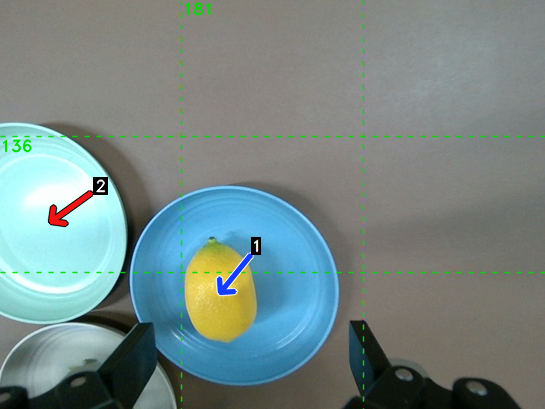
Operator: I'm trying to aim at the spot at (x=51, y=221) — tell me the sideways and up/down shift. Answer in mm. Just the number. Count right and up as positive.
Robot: [-207, 25]
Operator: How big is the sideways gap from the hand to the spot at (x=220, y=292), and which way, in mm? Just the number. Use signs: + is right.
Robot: -32
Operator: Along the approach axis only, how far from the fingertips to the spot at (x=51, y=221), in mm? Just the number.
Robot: 164
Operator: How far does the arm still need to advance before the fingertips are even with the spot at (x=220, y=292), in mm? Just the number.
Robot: 102
